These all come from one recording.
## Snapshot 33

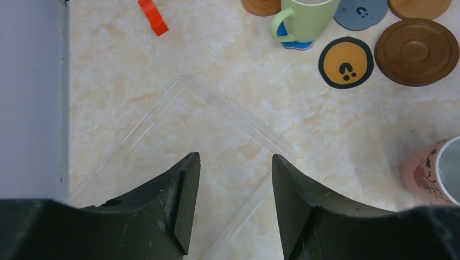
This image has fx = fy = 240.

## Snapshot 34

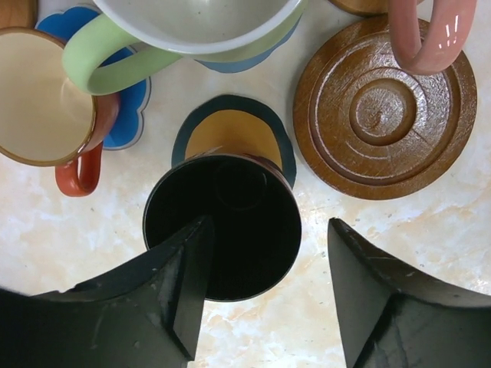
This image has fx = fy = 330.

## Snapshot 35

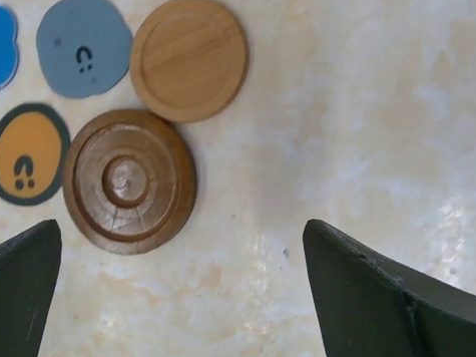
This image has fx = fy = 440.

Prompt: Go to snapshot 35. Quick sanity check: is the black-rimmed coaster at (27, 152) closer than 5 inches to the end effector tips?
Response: No.

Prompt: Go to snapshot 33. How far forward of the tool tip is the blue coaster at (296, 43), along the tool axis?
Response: Approximately 11.2 inches.

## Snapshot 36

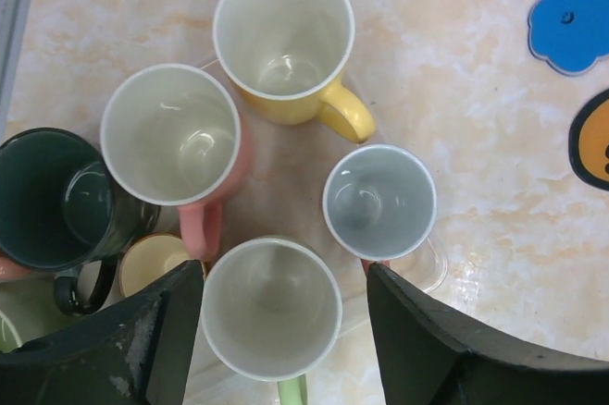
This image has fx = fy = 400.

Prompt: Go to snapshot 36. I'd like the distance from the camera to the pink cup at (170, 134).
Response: Approximately 12.0 inches.

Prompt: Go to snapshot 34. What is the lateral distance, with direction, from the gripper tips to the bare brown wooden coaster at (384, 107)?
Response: 2.8 inches right.

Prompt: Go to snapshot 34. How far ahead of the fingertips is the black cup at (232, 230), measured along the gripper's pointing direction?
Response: Approximately 1.0 inches.

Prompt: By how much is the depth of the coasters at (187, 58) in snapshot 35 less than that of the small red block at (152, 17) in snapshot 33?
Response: 5.2 inches.

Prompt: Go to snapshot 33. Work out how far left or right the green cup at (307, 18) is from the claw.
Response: 3.9 inches right.

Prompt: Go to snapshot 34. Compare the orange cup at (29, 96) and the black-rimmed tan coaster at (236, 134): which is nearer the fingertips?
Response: The black-rimmed tan coaster.

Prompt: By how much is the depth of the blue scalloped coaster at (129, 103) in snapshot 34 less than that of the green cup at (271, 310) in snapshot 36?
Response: 4.5 inches.

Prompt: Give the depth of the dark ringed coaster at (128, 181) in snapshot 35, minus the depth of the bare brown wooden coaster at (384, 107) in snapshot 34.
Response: 5.0 inches.

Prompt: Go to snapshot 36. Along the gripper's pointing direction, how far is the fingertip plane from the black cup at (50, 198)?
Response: Approximately 5.2 inches.

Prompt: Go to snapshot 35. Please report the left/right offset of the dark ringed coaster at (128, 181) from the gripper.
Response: 1.8 inches left.

